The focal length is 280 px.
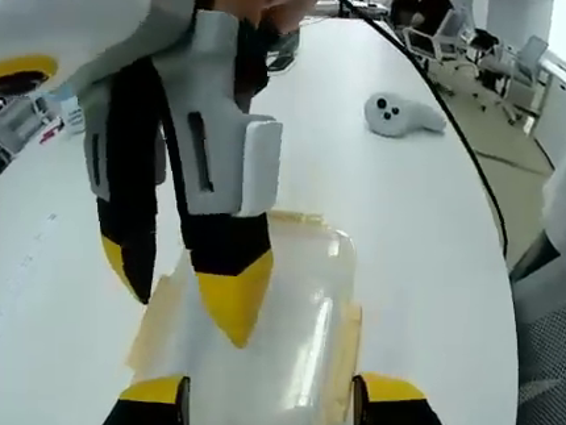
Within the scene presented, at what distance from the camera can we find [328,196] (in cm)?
29.6

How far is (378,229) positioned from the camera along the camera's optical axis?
261mm

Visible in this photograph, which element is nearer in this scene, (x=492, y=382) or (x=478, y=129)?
(x=492, y=382)

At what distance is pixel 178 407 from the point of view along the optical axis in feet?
0.228

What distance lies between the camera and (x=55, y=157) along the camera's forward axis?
1.583 feet

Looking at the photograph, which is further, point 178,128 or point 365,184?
point 365,184

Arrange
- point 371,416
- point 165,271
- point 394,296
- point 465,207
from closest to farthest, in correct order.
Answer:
point 371,416 < point 394,296 < point 165,271 < point 465,207

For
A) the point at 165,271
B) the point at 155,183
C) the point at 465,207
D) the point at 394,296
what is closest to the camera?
the point at 155,183

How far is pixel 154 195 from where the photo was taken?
0.449 feet

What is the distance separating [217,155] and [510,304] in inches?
10.92

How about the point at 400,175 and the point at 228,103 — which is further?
the point at 400,175

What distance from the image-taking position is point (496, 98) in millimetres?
2346

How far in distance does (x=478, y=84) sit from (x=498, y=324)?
12.281 feet

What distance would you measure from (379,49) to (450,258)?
78.3 cm

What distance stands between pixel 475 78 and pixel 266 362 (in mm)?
4079

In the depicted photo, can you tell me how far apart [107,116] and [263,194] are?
0.270 ft

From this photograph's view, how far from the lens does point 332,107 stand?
441mm

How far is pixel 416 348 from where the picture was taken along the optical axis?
7.06 inches

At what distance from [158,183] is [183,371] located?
142 mm

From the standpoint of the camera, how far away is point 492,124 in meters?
1.993

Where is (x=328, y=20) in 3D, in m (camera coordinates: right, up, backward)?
(0.235, 1.029, -1.209)

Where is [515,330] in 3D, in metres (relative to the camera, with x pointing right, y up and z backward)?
(0.214, -0.099, -0.171)

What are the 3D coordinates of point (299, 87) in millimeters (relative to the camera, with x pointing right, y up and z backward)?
(32, 247, -511)
